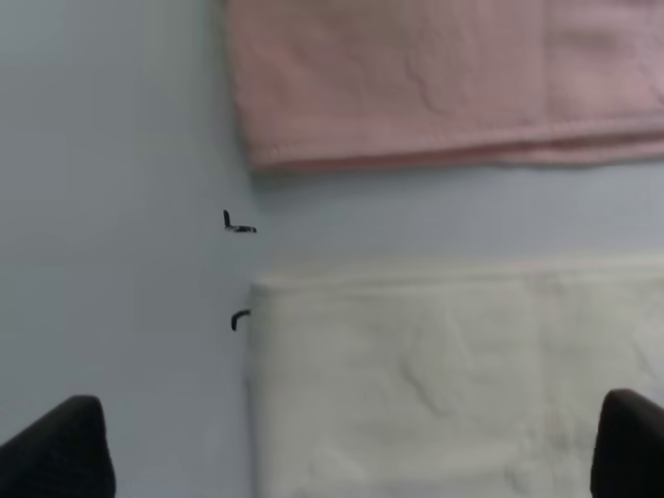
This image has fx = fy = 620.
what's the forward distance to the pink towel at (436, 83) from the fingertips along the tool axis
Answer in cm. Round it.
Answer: 14 cm.
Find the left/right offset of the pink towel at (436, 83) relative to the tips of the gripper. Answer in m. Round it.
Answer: Right 0.03 m.
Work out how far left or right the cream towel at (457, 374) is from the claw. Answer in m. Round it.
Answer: Right 0.04 m.
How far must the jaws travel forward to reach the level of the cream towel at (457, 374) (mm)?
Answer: 106 mm.
